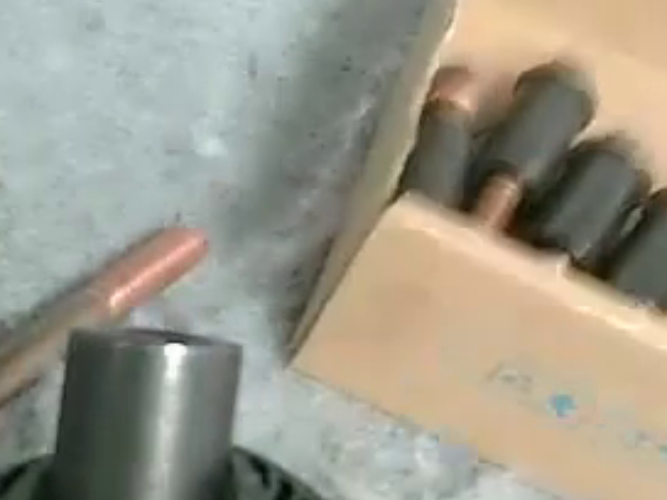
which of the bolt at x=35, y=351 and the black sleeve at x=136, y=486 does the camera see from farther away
It's the bolt.
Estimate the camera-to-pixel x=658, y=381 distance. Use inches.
The depth is 7.4 in.
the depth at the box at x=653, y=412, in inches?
That's 7.6 in.
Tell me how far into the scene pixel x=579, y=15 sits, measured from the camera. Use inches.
Approximately 12.1 in.
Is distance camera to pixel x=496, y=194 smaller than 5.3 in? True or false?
false
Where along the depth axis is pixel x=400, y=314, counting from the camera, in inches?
The camera is 7.7 in from pixel x=400, y=314.
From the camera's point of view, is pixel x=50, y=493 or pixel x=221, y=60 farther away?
Pixel x=221, y=60 is more distant.
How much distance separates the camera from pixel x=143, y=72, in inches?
The depth is 10.0 in.
